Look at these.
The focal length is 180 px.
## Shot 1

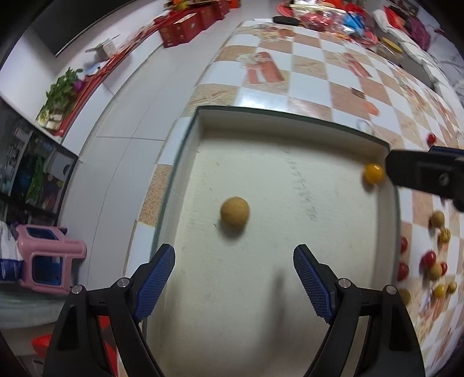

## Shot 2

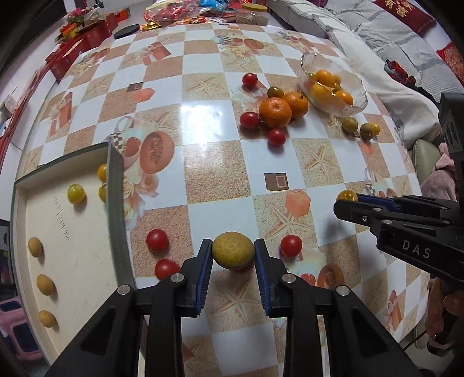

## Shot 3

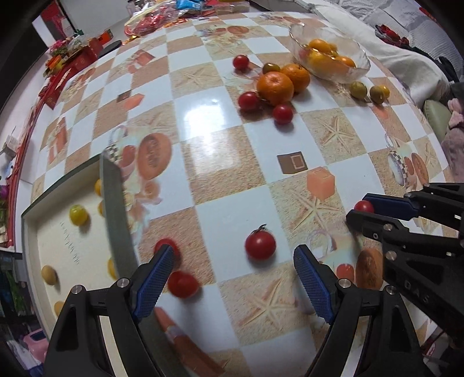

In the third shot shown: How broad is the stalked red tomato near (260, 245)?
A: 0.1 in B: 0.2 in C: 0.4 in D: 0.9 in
D

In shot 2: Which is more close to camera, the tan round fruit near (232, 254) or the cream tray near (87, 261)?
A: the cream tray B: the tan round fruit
B

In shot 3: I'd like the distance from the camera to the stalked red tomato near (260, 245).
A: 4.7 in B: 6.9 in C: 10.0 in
A

